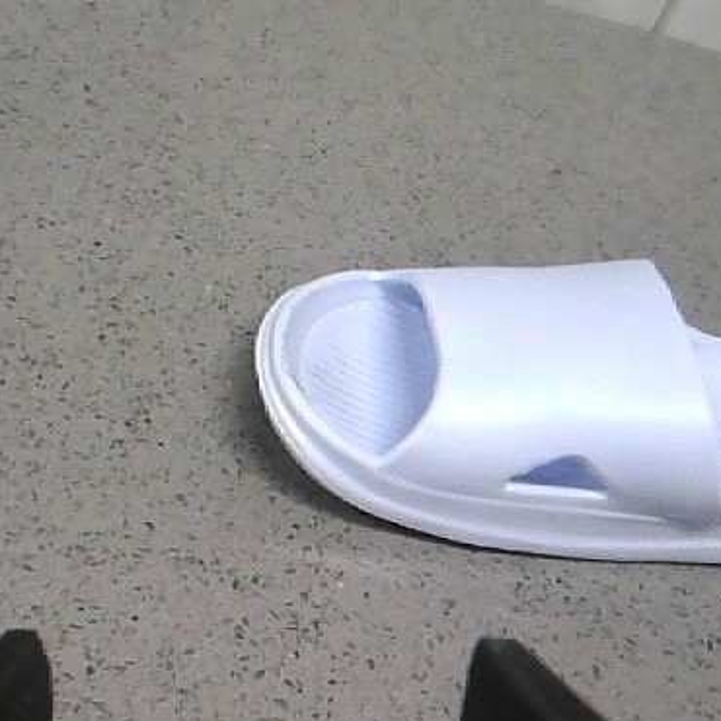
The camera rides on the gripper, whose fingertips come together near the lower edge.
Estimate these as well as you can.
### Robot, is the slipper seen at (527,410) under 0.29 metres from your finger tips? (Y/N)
Y

